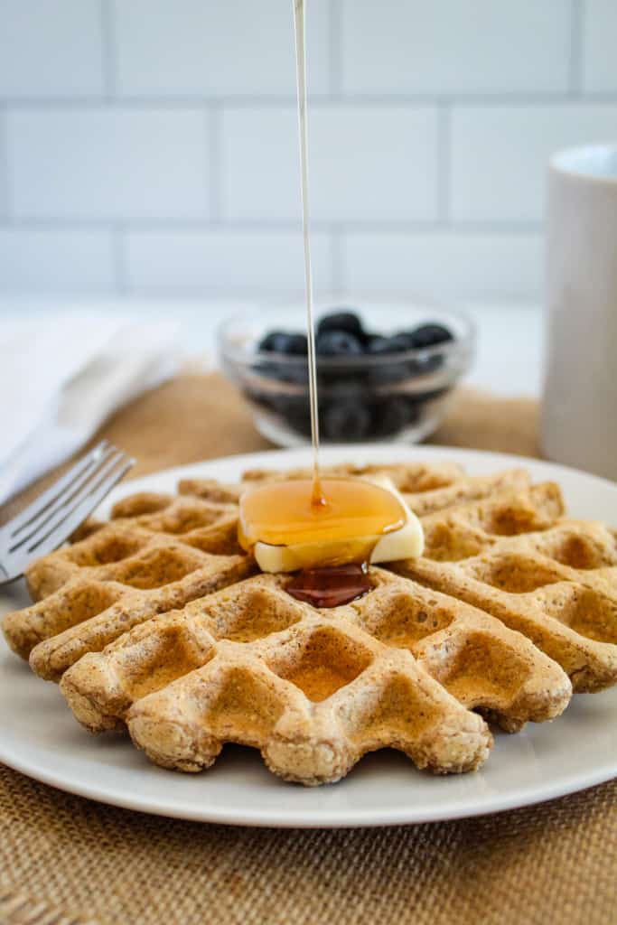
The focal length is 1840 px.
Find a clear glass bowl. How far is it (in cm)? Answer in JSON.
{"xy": [348, 378], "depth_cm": 75.0}
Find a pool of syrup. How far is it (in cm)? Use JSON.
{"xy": [319, 513], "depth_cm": 57.8}
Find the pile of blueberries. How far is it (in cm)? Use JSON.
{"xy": [350, 378], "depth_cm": 75.0}
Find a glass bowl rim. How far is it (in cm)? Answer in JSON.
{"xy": [348, 359], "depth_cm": 74.7}
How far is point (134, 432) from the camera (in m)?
0.818
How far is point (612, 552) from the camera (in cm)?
60.1
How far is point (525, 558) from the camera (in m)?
0.594
